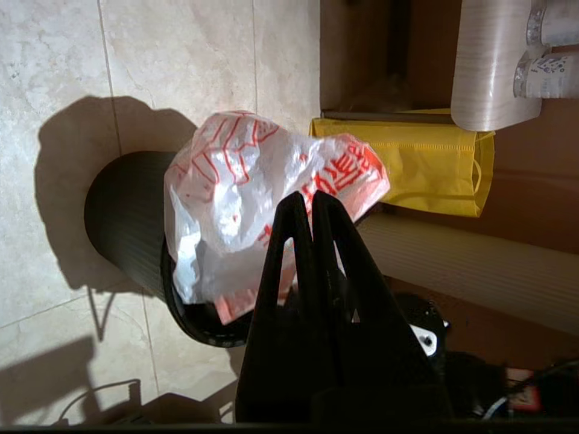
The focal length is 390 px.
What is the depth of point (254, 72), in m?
0.777
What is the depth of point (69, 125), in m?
0.551
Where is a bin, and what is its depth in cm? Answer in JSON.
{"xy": [128, 223], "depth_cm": 48.6}
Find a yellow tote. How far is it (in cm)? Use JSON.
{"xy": [430, 171], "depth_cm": 76.8}
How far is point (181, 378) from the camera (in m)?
0.800
